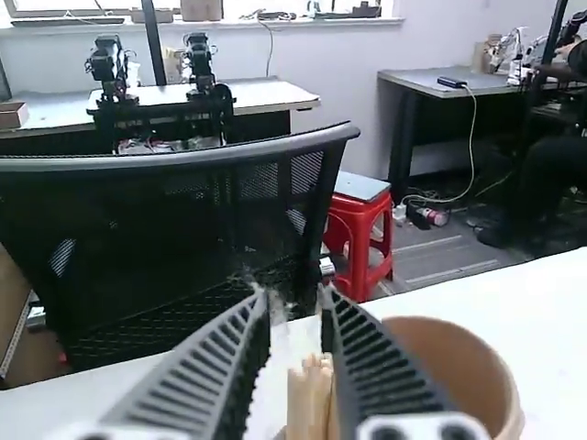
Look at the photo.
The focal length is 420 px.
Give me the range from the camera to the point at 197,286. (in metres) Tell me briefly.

Estimated at 0.56m.

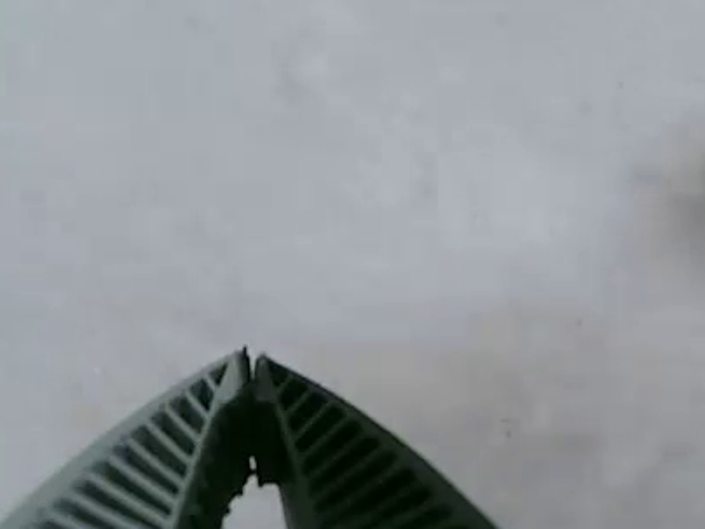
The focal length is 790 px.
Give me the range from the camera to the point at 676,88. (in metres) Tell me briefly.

Estimated at 0.15m.

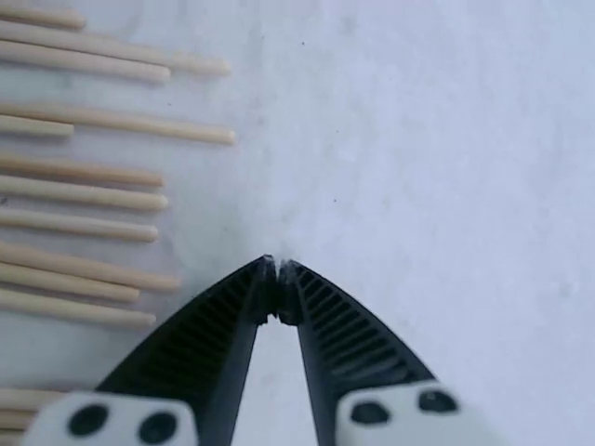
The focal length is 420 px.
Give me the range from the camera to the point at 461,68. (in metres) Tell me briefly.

Estimated at 0.17m.

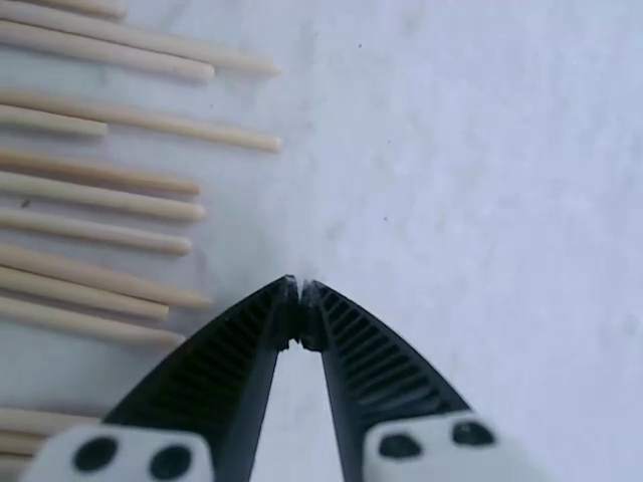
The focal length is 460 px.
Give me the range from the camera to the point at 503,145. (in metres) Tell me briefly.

Estimated at 0.16m.

